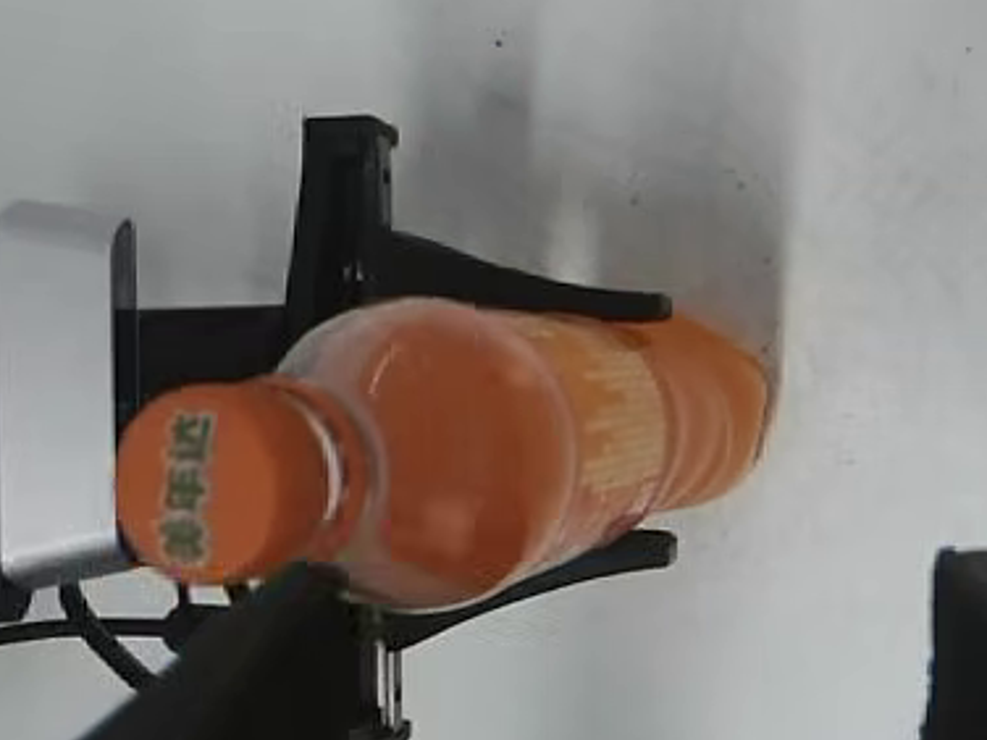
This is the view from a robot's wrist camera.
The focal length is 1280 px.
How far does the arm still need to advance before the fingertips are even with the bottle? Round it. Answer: 9 centimeters
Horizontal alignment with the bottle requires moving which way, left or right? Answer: Left
